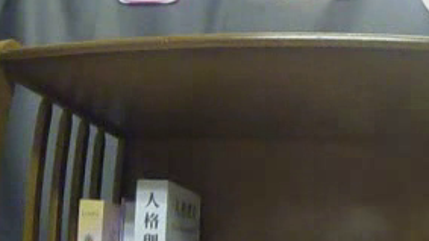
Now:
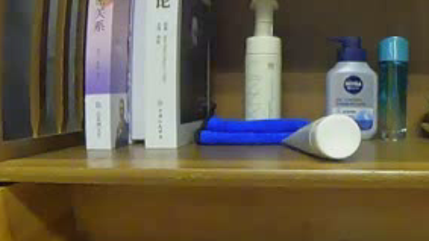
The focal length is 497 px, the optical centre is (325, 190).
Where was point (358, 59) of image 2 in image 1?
out of view
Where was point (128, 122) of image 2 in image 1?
out of view
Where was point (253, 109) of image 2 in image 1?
out of view
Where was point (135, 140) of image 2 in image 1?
out of view
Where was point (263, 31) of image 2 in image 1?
out of view
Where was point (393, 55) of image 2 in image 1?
out of view
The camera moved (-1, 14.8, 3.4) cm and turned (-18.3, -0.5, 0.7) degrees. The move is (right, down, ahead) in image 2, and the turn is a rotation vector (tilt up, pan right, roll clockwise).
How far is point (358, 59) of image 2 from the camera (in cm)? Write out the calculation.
Match in image 1: out of view, so can't triangulate
Depth by eye ≈ 56.8 cm
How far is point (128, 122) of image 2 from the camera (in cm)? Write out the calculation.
Match in image 1: out of view, so can't triangulate
Depth by eye ≈ 51.2 cm
